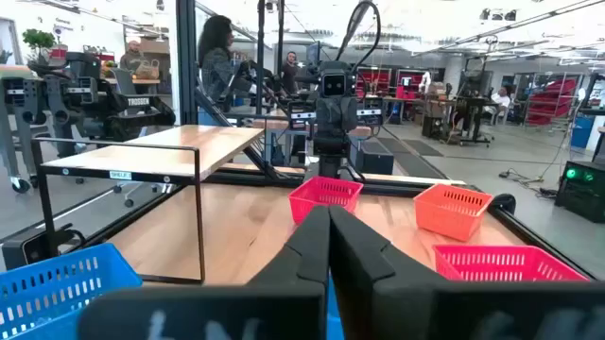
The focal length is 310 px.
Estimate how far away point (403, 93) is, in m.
4.54
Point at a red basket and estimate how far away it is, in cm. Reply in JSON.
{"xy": [465, 263], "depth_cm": 41.3}
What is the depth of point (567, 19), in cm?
389.9
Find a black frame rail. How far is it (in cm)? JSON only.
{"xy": [44, 169], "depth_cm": 37.6}
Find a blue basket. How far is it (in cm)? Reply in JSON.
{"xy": [49, 288], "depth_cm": 33.9}
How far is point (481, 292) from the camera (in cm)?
3.3
